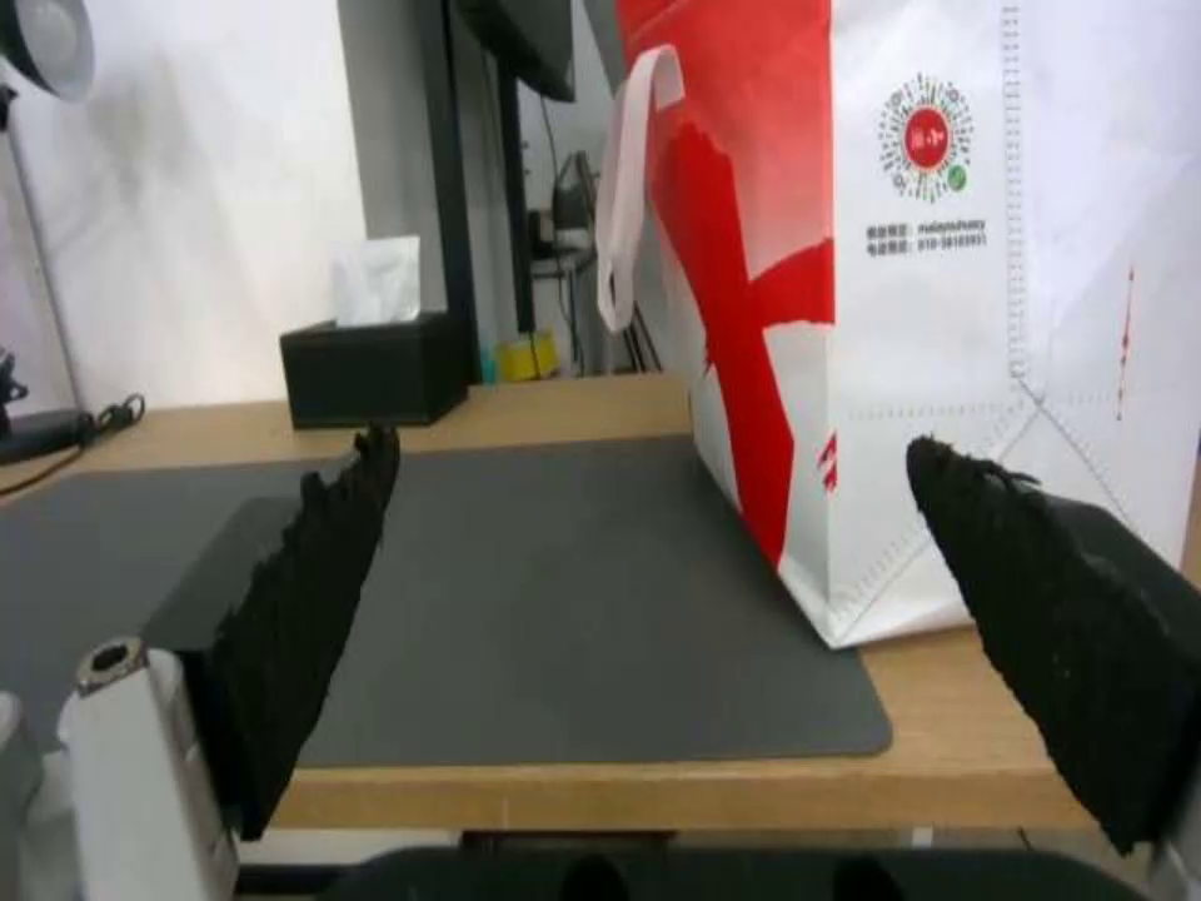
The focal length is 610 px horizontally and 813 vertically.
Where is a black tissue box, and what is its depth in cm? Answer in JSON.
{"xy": [398, 373], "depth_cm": 75.2}
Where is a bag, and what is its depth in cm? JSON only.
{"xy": [927, 204], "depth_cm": 29.4}
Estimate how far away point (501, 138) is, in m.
1.43
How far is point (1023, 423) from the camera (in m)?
0.31
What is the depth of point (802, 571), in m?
0.34
